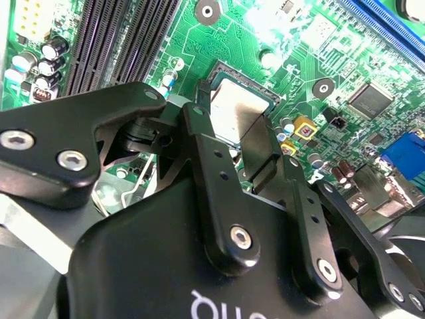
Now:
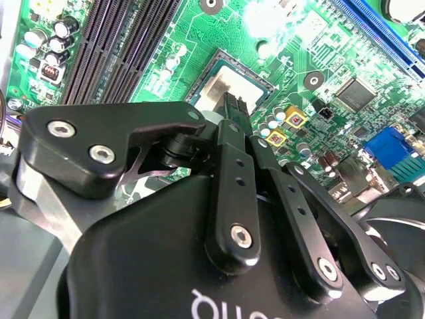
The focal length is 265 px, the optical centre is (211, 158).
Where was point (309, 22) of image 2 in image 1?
[316, 27]
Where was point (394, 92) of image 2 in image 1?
[413, 95]
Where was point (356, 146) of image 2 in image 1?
[372, 154]
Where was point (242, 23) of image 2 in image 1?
[242, 32]
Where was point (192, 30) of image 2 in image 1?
[188, 43]
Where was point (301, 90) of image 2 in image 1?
[310, 99]
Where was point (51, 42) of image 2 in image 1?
[40, 65]
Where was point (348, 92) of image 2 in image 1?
[362, 98]
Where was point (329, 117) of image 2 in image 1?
[342, 127]
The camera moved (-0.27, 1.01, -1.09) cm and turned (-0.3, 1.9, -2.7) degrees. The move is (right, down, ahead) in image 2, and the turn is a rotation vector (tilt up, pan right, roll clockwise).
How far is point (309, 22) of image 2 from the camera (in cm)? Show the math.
Match in image 1: (316, 27)
Lens distortion: small
Without the rotation = (316, 27) rotated by (0.3, -1.9, 2.7) degrees = (312, 32)
Disparity in y = 32 − 22 = 10 px
Pixels from centre = 32 − 158 = -126 px
Depth = (focal length × move down − pixels from centre × move ahead) / disparity = (265 × 1.01 − (-126) × (-1.09)) / 10 = (267.65 − 137.34) / 10 = 130.31 / 10 = 13.0 cm
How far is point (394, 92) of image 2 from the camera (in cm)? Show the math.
Match in image 1: (413, 95)
Lens distortion: small
Without the rotation = (413, 95) rotated by (0.3, -1.9, 2.7) degrees = (402, 104)
Disparity in y = 104 − 92 = 12 px
Pixels from centre = 104 − 158 = -54 px
Depth = (focal length × move down − pixels from centre × move ahead) / disparity = (265 × 1.01 − (-54) × (-1.09)) / 12 = (267.65 − 58.86) / 12 = 208.79 / 12 = 17.4 cm
